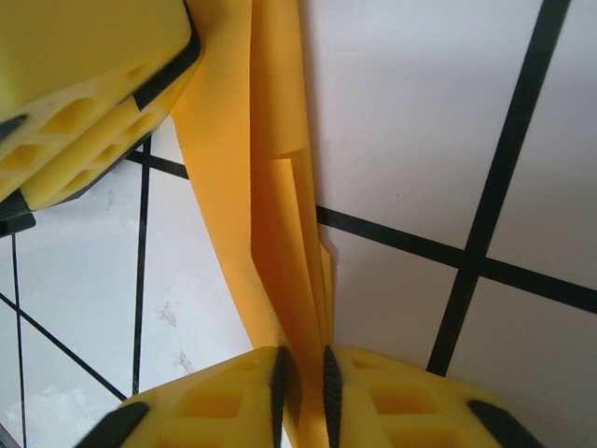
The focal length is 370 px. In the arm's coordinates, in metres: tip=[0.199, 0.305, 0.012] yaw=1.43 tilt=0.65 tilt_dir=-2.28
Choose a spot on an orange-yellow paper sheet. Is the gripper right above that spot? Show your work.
Orange-yellow paper sheet: pixel (239, 114)
Going straight down, the gripper lands at: (306, 364)
Gap right in the picture ≈ -0.013 m
Gap up in the picture ≈ 0.062 m
Picture right, in the arm's axes = (cos(yaw), sin(yaw)) = (cos(1.43), sin(1.43)) = (0.140, 0.990)
Picture up, in the arm's axes = (-sin(yaw), cos(yaw)) = (-0.990, 0.140)
Move = gap right · picture right + gap up · picture up = -0.013 · (0.140, 0.990) + 0.062 · (-0.990, 0.140) = (-0.063, -0.004) m
Target = tip + move = (0.199, 0.305) + (-0.063, -0.004) = (0.136, 0.301) m
Length of the move = √((-0.063)² + (-0.004)²) = 0.063 m
Lined up (within 0.02 m)? 0.063 ≥ 0.02, so no
